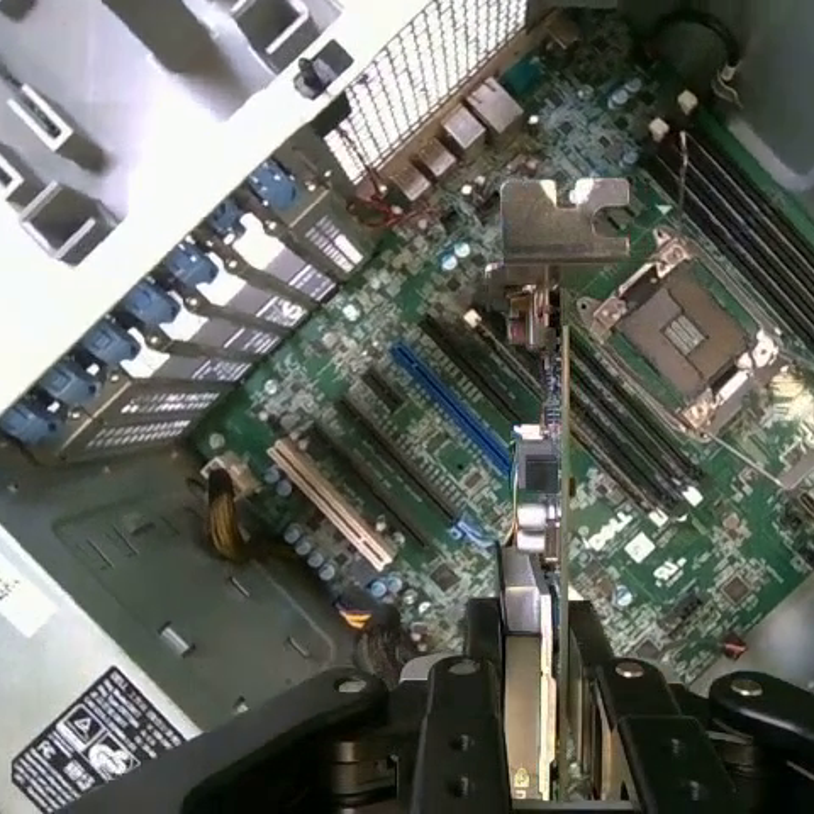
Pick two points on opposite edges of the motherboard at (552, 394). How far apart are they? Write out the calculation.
Actual span ~ 29.0 cm
Opposite edges: (385, 229), (770, 609)
Span in pixels = sqrt((770 - 385)**2 + (609 - 229)**2) = 541 px
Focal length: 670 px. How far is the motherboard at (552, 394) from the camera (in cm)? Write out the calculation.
Distance = focal length * actual span / span in pixels = 670 * 29.0 / 541 = 35.9 cm
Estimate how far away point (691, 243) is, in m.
0.353
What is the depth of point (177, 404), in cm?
30.6
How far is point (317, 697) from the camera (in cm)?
9.7
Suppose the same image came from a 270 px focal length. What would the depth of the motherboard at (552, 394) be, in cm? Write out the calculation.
Distance = focal length * actual span / span in pixels = 270 * 29.0 / 541 = 14.5 cm
